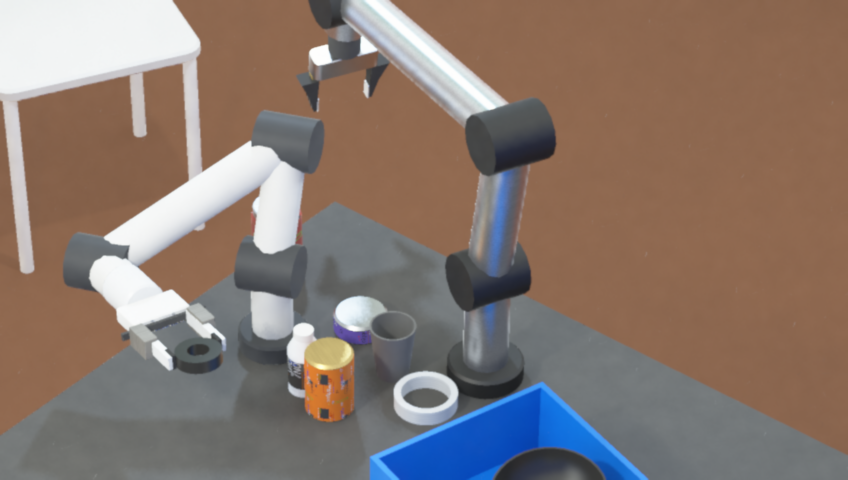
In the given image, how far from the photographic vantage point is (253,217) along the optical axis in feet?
13.691

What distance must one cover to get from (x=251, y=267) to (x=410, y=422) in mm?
334

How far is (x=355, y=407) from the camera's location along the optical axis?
13.077 feet

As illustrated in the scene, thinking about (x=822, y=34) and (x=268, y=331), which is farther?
(x=822, y=34)

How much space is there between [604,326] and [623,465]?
5.529 ft

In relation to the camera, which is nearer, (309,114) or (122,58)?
(122,58)

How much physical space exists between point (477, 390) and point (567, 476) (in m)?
0.308

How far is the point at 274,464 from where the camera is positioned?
12.735 feet

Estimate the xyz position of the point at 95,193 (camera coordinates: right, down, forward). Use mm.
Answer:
(-715, -101, 5743)

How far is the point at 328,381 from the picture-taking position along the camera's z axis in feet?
12.812

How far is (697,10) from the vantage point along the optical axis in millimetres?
6363

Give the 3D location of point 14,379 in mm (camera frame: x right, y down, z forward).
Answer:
(-813, 277, 5240)

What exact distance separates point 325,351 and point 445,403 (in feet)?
0.655

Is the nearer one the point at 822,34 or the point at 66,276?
the point at 66,276

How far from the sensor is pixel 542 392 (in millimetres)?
3843

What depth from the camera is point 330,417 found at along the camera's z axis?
3.947 m

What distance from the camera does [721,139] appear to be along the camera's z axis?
19.450 feet
